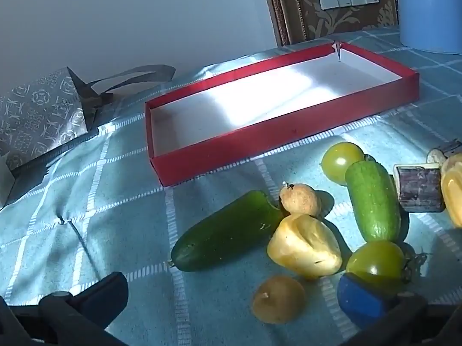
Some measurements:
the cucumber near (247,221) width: 0.03 m.
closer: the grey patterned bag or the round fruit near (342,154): The round fruit.
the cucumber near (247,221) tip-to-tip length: 0.08 m.
